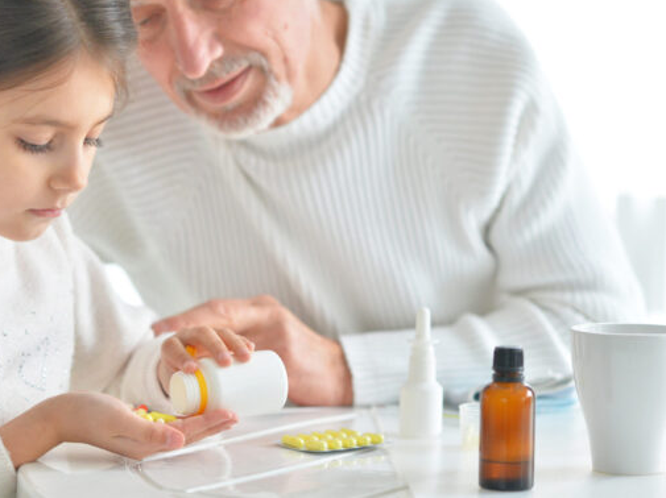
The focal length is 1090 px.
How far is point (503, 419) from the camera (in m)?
1.014
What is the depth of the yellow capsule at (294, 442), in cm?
118.4
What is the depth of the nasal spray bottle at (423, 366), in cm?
126.8
